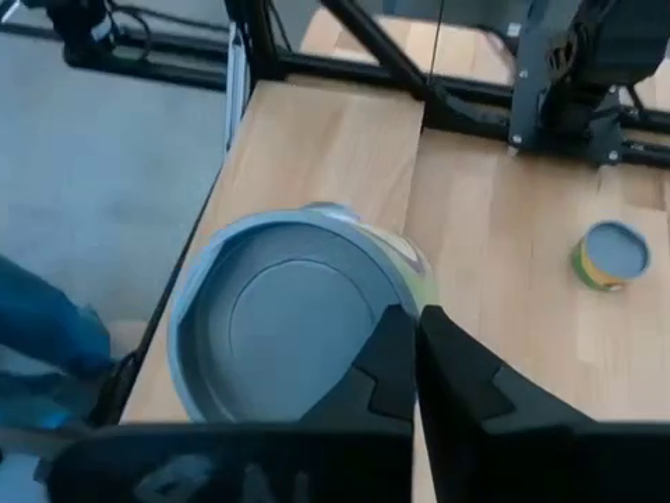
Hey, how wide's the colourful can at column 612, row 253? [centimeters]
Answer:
7.2 cm
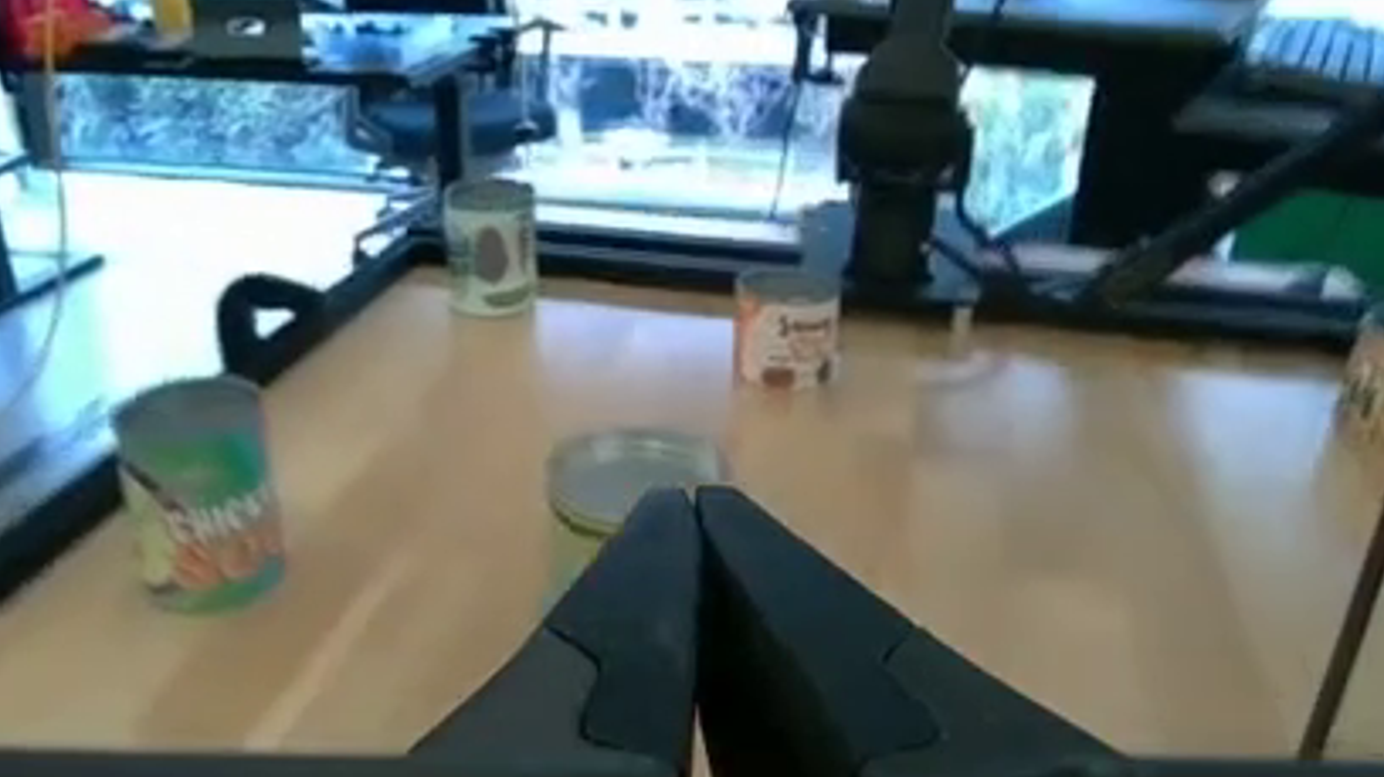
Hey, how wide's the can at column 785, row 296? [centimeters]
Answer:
6.1 cm
